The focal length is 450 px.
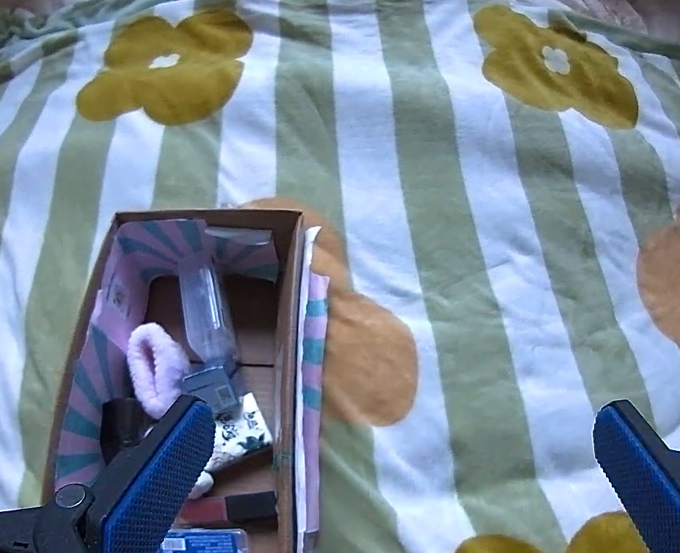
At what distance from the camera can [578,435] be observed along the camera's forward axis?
0.347m

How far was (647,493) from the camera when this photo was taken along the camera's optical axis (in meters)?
0.071

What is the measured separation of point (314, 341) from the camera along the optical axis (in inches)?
15.81

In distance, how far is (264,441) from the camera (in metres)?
0.353

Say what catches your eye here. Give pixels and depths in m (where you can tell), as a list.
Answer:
- dark red bar (230, 510)
- patterned pouch (240, 437): 0.350 m
- flower-patterned blanket (479, 264)
- clear plastic case (205, 305)
- pink fluffy band (153, 367)
- open cardboard box (288, 381)

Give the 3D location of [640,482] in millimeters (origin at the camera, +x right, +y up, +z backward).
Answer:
(64, -45, -74)

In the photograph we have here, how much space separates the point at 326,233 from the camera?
1.642 feet

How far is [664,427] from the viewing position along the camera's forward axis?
0.314 m

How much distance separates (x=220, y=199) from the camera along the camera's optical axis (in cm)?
52.2

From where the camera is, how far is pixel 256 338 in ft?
1.382

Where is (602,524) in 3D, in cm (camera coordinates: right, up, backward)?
(21.5, -21.1, -28.9)
